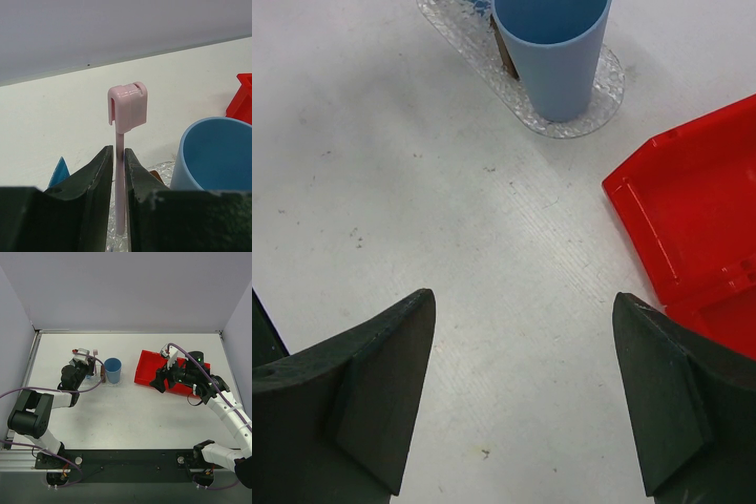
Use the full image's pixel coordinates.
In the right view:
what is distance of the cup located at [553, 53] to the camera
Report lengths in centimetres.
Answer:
around 29.0 centimetres
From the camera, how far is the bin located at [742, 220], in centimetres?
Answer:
around 35.9 centimetres
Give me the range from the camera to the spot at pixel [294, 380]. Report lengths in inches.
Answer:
around 2.8 inches
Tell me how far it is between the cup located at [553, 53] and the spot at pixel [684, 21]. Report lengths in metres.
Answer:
around 0.217 metres
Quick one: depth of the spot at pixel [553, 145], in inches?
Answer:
around 16.1 inches
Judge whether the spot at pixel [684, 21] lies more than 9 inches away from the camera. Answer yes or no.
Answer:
yes
